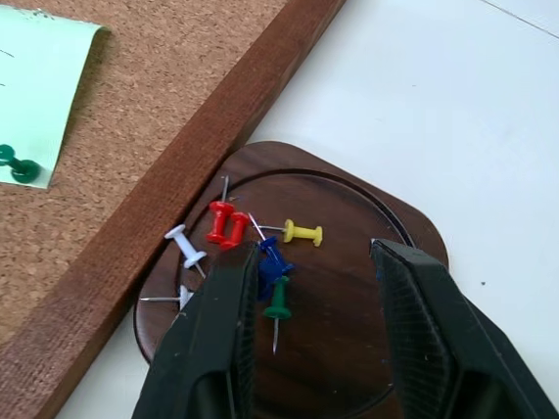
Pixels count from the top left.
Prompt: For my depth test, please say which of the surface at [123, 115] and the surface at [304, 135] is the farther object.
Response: the surface at [304, 135]

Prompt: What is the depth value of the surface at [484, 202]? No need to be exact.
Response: 165 millimetres

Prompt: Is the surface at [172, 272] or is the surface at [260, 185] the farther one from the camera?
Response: the surface at [260, 185]

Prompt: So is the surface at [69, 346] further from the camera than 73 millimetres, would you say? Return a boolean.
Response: true

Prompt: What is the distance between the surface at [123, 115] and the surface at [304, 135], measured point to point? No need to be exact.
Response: 70 millimetres

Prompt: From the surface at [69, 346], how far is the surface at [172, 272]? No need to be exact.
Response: 33 millimetres

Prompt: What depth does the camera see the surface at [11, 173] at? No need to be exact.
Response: 117 millimetres

